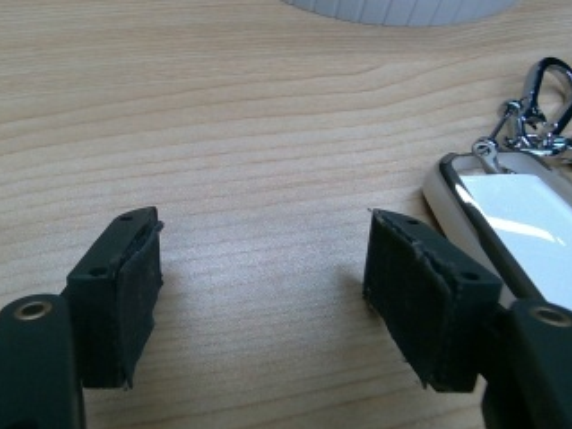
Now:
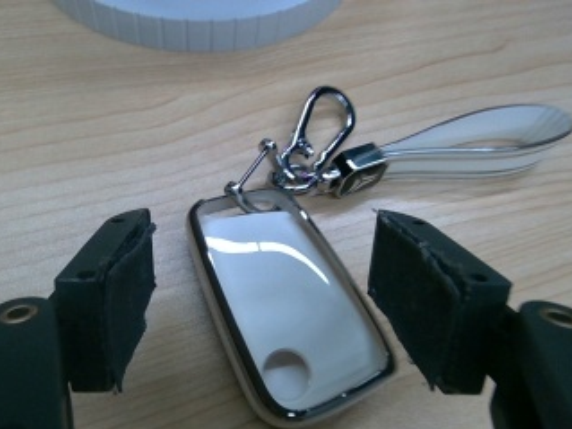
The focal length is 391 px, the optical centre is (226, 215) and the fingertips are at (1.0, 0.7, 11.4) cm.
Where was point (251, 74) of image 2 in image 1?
[453, 49]
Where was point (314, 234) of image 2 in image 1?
out of view
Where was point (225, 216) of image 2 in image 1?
[475, 174]
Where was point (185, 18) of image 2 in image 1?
out of view
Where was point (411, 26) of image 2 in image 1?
out of view
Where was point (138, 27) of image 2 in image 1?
[338, 0]
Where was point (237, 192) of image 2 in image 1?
[492, 149]
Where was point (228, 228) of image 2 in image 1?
[484, 185]
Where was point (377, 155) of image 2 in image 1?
out of view
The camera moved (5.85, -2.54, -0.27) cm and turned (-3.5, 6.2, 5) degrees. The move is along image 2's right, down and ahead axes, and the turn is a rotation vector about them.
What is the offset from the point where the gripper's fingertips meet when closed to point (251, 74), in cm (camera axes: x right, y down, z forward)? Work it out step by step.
Same point in image 1: (453, 49)
Lens distortion: small
With the camera's turn undone = (453, 49) rotated by (3.5, -6.2, -5) degrees = (390, 13)
Parallax in x = 390 − 251 = 139 px
Pixels from centre = 390 − 226 = 164 px
Depth = (focal length × move right − pixels from centre × move ahead) ÷ parallax = (391 × 5.85 − 164 × (-0.27)) ÷ 139 = (2287.35 − (-44.28)) ÷ 139 = 2331.63 ÷ 139 = 16.8 cm
Right of the camera = (x − centre x) × depth ÷ focal length = (251 − 226) × 16.8 ÷ 391 = 1.1 cm
Down from the camera = (y − centre y) × depth ÷ focal length = (74 − 215) × 16.8 ÷ 391 = -6.1 cm
Offset = (right, down, depth) − fingertips = (1.1, -6.1, 16.8) − (1.0, 0.7, 11.4) = (0.1, -6.8, 5.4) cm
If I closed now, would that point be between the fingertips? no
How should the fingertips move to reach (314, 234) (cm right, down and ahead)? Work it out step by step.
Same point in image 1: out of view, so can't triangulate
Depth ≈ 11.9 cm
Right of the camera = (x − centre x) × depth ÷ focal length = (314 − 226) × 11.9 ÷ 391 = 2.7 cm
Down from the camera = (y − centre y) × depth ÷ focal length = (234 − 215) × 11.9 ÷ 391 = 0.6 cm
Offset = (right, down, depth) − fingertips = (2.7, 0.6, 11.9) − (1.0, 0.7, 11.4) = (1.7, -0.1, 0.5) cm
If I closed now, would that point be between the fingertips? maybe
